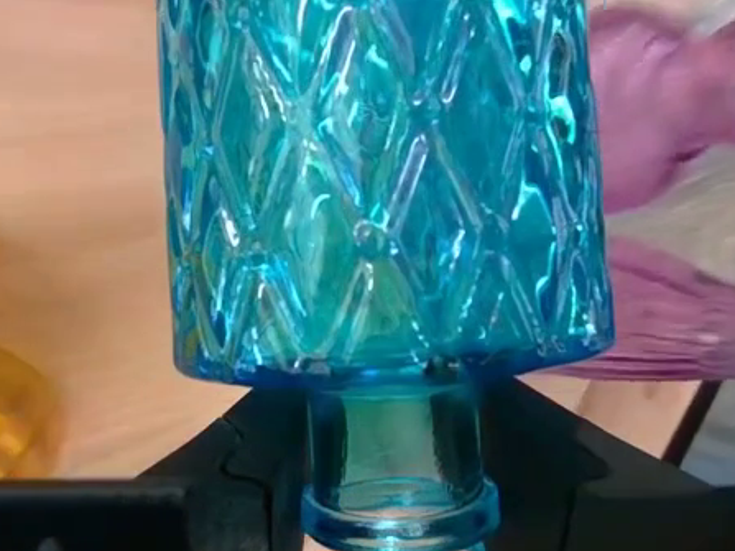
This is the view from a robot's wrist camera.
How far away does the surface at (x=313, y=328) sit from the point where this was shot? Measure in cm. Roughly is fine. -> 7 centimetres
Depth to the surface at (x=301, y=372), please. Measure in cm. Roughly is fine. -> 7 centimetres
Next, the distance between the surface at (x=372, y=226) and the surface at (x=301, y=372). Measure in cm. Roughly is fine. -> 2 centimetres
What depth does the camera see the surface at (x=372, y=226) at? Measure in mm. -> 68 millimetres
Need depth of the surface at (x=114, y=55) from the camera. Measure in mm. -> 184 millimetres
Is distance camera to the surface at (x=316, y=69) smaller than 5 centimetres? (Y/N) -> N
